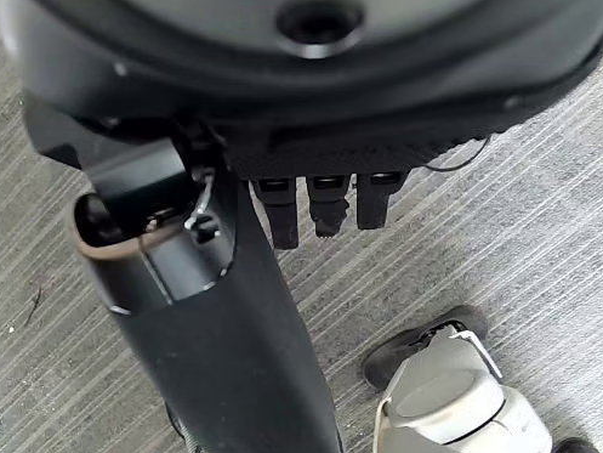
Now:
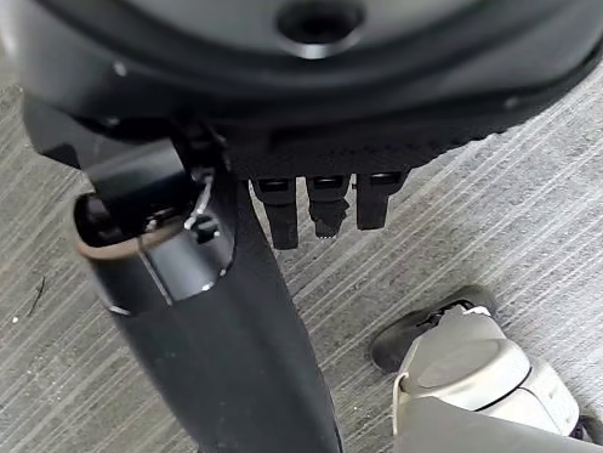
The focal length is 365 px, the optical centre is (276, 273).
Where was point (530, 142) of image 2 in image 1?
[521, 165]
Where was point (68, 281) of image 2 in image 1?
[64, 292]
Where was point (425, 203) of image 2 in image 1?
[417, 223]
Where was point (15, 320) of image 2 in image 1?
[11, 330]
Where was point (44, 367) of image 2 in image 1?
[39, 377]
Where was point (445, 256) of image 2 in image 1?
[438, 276]
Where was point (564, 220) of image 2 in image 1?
[555, 243]
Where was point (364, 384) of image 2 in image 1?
[357, 402]
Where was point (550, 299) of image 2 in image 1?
[541, 321]
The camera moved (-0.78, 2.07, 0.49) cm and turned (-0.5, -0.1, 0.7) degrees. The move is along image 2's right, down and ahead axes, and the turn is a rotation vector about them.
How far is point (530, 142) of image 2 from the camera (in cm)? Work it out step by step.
Same point in image 1: (521, 165)
Lens distortion: small
Without the rotation = (521, 165) rotated by (0.5, 0.1, -0.7) degrees = (521, 158)
Shift in y = 158 - 142 = 16 px
Pixels from centre = 158 - 273 = -115 px
Depth = (focal length · move down - pixels from centre · move ahead) / shift = (365 · 2.07 - (-115) · 0.49) / 16 = (755.55 - (-56.35)) / 16 = 811.9 / 16 = 50.7 cm
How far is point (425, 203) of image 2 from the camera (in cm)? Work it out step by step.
Same point in image 1: (417, 223)
Lens distortion: small
Without the rotation = (417, 223) rotated by (0.5, 0.1, -0.7) degrees = (417, 218)
Shift in y = 218 - 203 = 15 px
Pixels from centre = 218 - 273 = -55 px
Depth = (focal length · move down - pixels from centre · move ahead) / shift = (365 · 2.07 - (-55) · 0.49) / 15 = (755.55 - (-26.95)) / 15 = 782.5 / 15 = 52.2 cm
